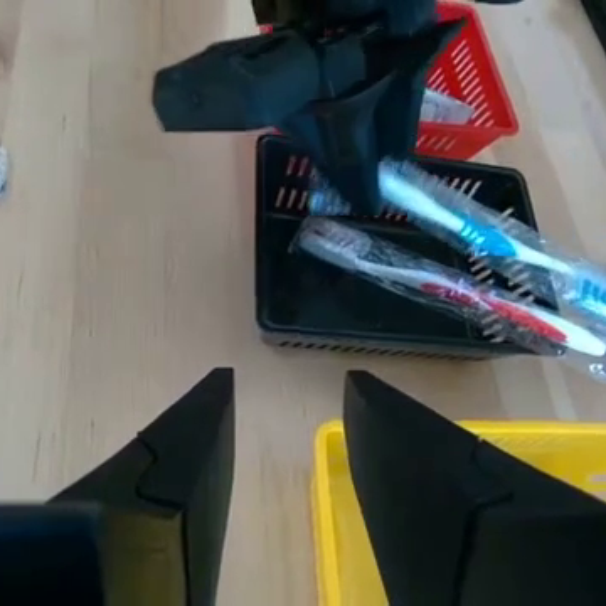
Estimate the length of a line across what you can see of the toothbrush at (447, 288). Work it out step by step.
Physical size ≈ 15.6 cm
Edges: (302, 230), (605, 351)
Size in pixels = sqrt((605 - 302)^2 + (351 - 230)^2) = 326 px
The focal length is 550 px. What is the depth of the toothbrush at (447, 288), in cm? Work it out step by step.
Depth = focal length * physical size / size in pixels = 550 * 15.6 / 326 = 26.3 cm
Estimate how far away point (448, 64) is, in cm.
37.9
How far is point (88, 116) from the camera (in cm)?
33.8
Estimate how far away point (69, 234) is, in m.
0.301
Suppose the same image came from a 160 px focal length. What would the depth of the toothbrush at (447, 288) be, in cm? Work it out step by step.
Depth = focal length * physical size / size in pixels = 160 * 15.6 / 326 = 7.7 cm
